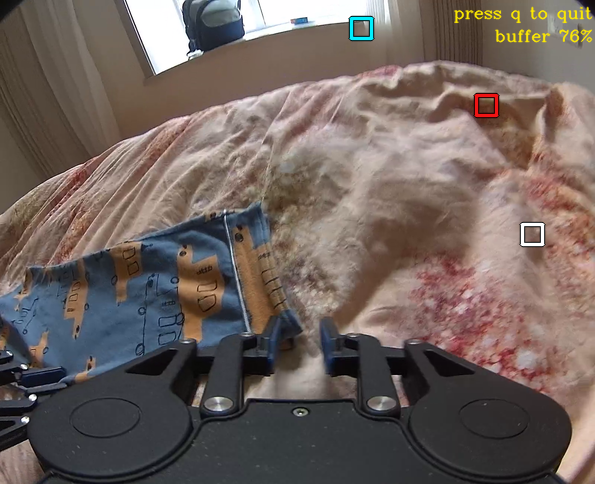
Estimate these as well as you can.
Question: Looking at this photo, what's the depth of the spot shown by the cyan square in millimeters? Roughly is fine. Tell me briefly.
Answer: Depth: 1065 mm.

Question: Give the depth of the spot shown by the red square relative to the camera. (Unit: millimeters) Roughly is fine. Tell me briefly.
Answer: 251 mm, roughly.

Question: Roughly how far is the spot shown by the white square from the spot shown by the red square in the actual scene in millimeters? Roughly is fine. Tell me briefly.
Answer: Just about 209 mm.

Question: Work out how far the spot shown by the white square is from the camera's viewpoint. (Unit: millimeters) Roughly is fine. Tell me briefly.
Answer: About 151 mm from the camera.

